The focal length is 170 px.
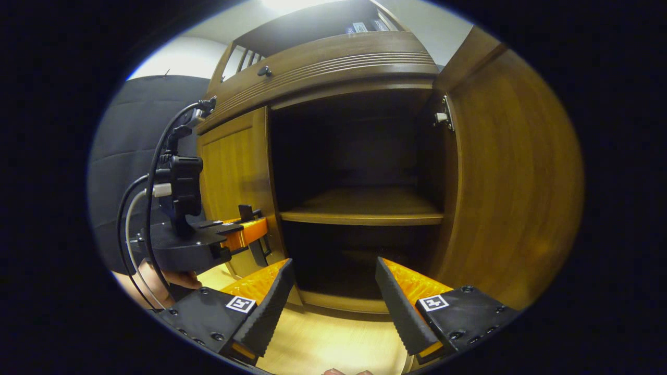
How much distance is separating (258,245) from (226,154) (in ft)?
0.679

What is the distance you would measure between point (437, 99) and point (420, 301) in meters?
0.259

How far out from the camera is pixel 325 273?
0.478 metres

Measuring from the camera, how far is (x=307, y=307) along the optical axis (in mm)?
401

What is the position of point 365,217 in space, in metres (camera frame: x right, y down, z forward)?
(0.048, 0.045, 0.253)

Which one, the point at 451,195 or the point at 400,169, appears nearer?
the point at 451,195

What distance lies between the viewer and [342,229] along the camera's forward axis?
2.052 ft

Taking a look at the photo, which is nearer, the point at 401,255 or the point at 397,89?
the point at 397,89

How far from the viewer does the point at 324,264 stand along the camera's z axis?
1.729 ft

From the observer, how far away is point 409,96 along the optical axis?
0.693 ft

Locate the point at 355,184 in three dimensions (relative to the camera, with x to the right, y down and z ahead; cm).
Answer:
(7.1, -2.9, 55.9)

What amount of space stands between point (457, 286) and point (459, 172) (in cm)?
15.9

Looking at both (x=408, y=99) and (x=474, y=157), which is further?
(x=408, y=99)

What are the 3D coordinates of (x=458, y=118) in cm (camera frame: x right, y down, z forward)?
(14.1, -9.4, 13.2)

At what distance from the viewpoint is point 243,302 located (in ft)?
0.200

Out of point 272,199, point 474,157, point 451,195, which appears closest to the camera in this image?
point 474,157

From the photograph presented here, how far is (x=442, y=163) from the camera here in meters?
0.212

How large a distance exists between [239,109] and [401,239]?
0.671 meters

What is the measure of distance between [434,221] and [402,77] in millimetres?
244

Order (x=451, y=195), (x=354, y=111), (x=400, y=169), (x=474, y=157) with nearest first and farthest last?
(x=474, y=157) < (x=451, y=195) < (x=354, y=111) < (x=400, y=169)

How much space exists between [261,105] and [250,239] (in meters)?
0.252

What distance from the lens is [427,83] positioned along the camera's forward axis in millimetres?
163

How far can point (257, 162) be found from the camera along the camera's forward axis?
25.4cm
